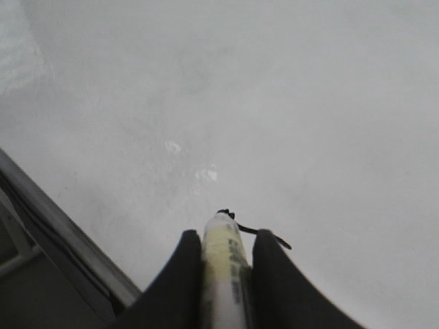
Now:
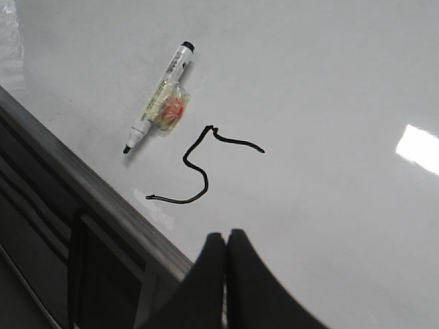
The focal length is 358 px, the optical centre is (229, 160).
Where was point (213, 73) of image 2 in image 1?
[221, 141]
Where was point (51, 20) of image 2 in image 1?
[40, 70]
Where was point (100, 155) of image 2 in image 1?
[114, 240]
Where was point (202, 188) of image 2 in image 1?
hidden
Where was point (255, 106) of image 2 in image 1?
[272, 187]
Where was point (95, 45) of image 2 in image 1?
[89, 102]
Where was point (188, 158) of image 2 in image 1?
hidden
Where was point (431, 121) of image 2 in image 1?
out of view
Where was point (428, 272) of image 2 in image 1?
out of view
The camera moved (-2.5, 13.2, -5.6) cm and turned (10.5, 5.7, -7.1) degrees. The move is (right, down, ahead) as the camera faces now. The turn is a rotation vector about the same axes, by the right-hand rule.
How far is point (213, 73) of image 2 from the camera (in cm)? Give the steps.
In image 1: (221, 141)
Lens distortion: small
With the camera's turn undone = (221, 141) rotated by (-10.5, -5.7, 7.1) degrees = (183, 204)
Disparity in y = 204 - 73 = 131 px
Pixels from centre = 204 - 160 = 44 px
Depth = (focal length * move down - pixels from centre * move ahead) / disparity = (358 * 13.2 - 44 * (-5.6)) / 131 = (4725.6 - (-246.4)) / 131 = 4972 / 131 = 38.0 cm
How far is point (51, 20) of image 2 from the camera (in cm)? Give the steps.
In image 1: (40, 70)
Lens distortion: small
With the camera's turn undone = (40, 70) rotated by (-10.5, -5.7, 7.1) degrees = (9, 109)
Disparity in y = 109 - 20 = 89 px
Pixels from centre = 109 - 160 = -51 px
Depth = (focal length * move down - pixels from centre * move ahead) / disparity = (358 * 13.2 - (-51) * (-5.6)) / 89 = (4725.6 - 285.6) / 89 = 4440 / 89 = 49.9 cm
